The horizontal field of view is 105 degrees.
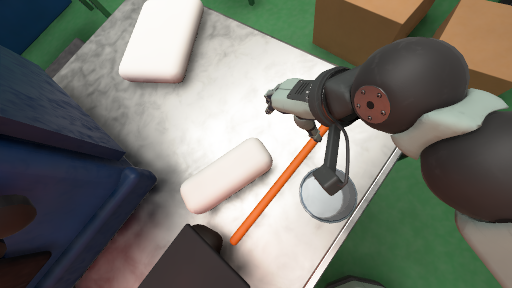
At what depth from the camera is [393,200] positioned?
120.7 cm

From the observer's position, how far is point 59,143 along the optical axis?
0.412 m

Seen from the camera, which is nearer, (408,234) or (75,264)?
(75,264)

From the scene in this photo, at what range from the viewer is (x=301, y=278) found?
47.0 centimetres

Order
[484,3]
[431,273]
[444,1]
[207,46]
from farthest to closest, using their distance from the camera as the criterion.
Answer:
[444,1]
[484,3]
[431,273]
[207,46]

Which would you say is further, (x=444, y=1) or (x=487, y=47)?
(x=444, y=1)

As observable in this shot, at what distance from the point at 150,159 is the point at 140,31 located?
48.1cm

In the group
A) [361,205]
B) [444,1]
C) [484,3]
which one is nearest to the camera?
[361,205]

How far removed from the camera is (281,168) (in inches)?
21.76

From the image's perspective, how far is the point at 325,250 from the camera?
1.561 feet

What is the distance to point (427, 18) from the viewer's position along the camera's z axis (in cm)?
149.2

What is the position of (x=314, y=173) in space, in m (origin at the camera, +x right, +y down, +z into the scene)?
(0.059, 0.030, 0.199)

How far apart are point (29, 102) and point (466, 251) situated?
187.7 centimetres

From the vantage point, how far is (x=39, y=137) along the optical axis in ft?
1.244

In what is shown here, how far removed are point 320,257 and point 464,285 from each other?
118.6cm

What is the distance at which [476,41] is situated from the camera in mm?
1116

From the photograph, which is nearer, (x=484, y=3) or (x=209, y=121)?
(x=209, y=121)

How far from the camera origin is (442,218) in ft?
3.716

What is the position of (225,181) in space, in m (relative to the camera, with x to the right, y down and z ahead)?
(-0.076, 0.093, 0.493)

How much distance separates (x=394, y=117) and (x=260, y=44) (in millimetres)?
648

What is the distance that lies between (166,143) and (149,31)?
0.425 meters

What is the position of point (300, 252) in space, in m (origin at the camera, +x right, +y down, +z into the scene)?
(0.109, 0.266, 0.485)

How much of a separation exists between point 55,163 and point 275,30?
1.811m
